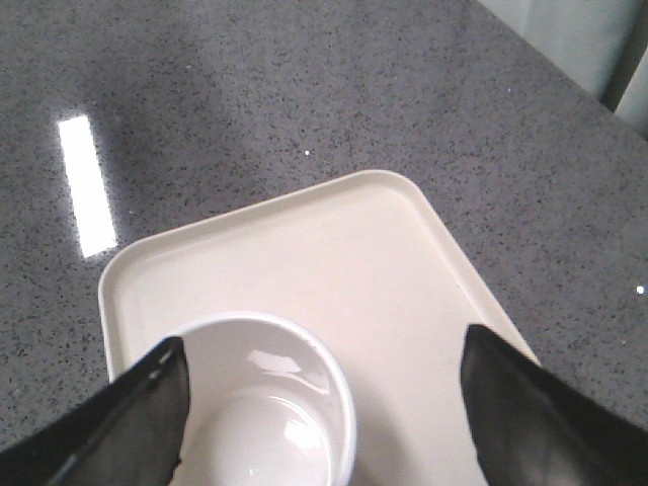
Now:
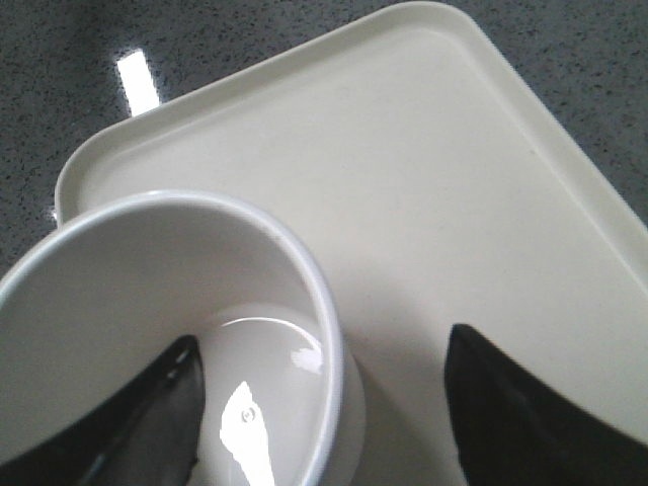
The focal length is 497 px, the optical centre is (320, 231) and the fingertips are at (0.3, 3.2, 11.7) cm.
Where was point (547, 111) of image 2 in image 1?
[467, 258]
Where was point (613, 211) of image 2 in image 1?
[506, 329]
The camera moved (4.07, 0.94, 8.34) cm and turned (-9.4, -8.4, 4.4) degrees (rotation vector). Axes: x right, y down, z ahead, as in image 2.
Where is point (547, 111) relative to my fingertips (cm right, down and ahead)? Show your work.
Same point in image 1: (467, 258)
Lens distortion: small
Without the rotation = (467, 258) rotated by (9.4, 8.4, -4.4) degrees = (550, 160)
Shift in y = 160 - 111 = 49 px
Pixels from centre = 160 - 231 = -71 px
Depth = (focal length · move down - pixels from centre · move ahead) / shift = (497 · 0.94 - (-71) · 8.34) / 49 = (467.18 - (-592.14)) / 49 = 1059.32 / 49 = 21.6 cm
Right of the camera ≈ 9.7 cm
Down from the camera ≈ -5.1 cm
Offset = (right, down, depth) - fingertips = (9.7, -5.1, 21.6) - (0.3, 3.2, 11.7) = (9.4, -8.3, 9.9) cm
Would closing now pinch that exact spot? no
